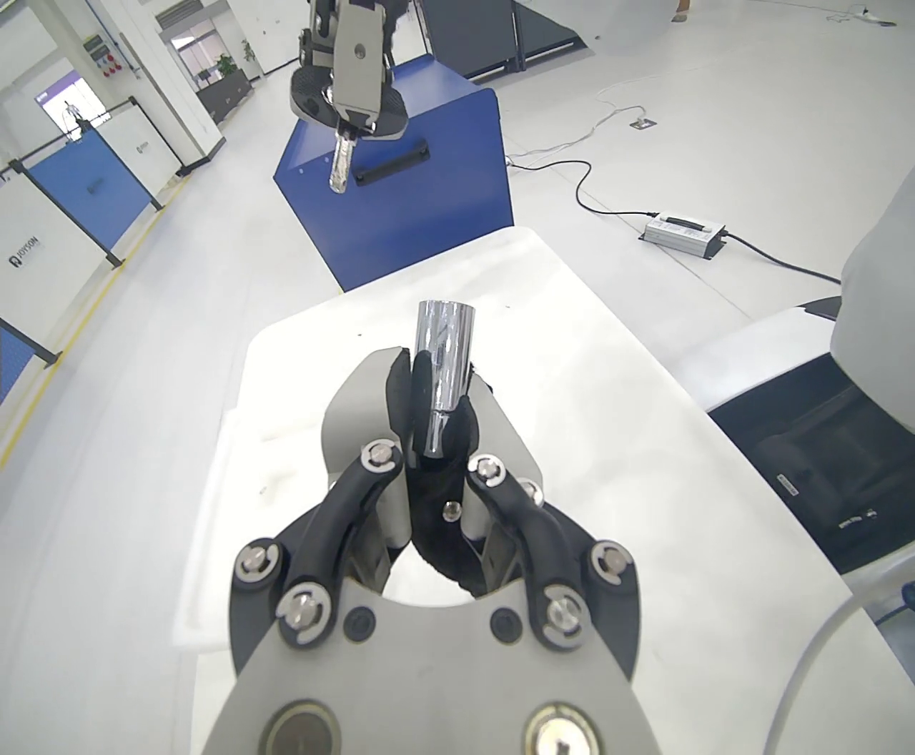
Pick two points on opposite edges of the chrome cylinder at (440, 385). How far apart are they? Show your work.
Physical size ≈ 5.2 cm
Opposite edges: (435, 458), (446, 301)
Size in pixels = √((446 − 435)² + (458 − 301)²) = 157 px
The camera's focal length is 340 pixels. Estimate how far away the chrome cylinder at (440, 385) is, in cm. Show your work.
Depth = focal length × physical size / size in pixels = 340 × 5.2 / 157 = 11.3 cm
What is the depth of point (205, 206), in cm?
356.8
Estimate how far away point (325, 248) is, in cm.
69.1
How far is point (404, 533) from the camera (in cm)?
9.7
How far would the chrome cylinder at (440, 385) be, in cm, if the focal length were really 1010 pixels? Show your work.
Depth = focal length × physical size / size in pixels = 1010 × 5.2 / 157 = 33.5 cm
